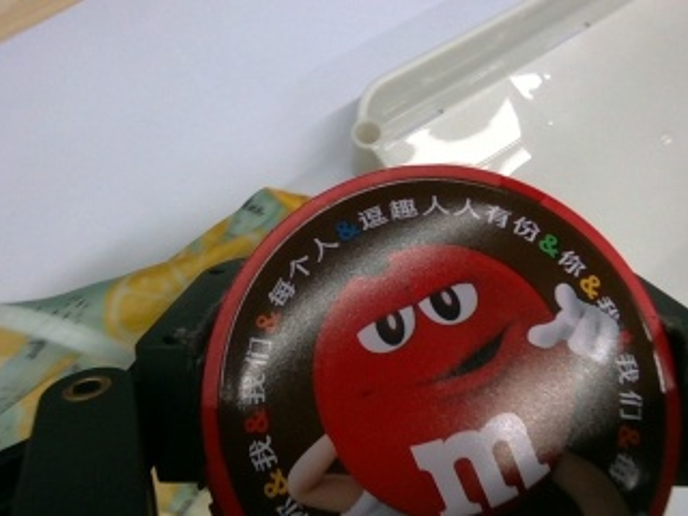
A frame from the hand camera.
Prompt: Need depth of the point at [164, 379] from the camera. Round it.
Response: 3 inches

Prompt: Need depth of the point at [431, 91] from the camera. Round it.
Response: 11 inches

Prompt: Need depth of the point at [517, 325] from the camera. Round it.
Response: 3 inches

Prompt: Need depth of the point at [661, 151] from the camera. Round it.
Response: 10 inches

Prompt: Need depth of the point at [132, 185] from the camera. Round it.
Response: 11 inches

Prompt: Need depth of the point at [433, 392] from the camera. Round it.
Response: 3 inches

